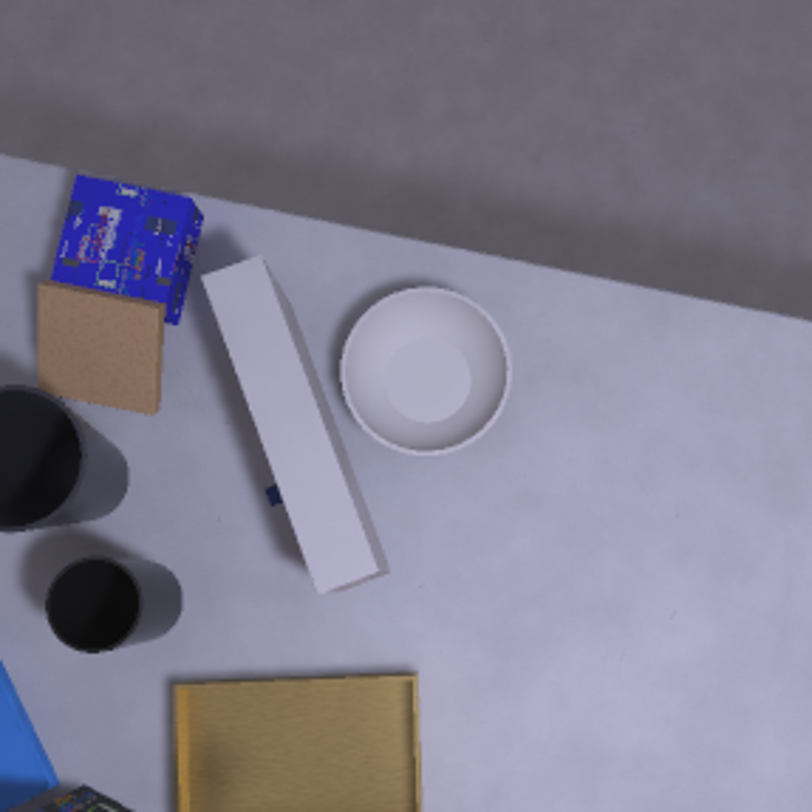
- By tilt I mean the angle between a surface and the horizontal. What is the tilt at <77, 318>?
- Around 31 deg.
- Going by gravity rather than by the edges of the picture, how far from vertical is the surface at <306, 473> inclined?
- Around 90 deg.
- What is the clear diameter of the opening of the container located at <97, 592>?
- Around 50 millimetres.
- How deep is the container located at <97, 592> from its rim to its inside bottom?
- Around 85 millimetres.
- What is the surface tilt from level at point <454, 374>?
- Around 1 deg.
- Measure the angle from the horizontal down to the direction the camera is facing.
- Around 80 deg.
